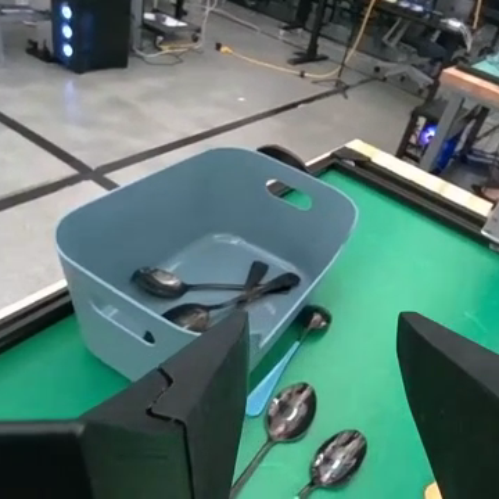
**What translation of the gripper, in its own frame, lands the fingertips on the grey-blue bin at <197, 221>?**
0.112 m to the left, then 0.089 m down, then 0.412 m forward.

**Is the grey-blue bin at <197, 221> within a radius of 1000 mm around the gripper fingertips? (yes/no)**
Yes.

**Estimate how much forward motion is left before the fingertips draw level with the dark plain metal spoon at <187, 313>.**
0.288 m.

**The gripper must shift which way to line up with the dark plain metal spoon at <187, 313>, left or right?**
Left.

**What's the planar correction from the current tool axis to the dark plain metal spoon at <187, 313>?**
0.103 m to the left, then 0.146 m down.

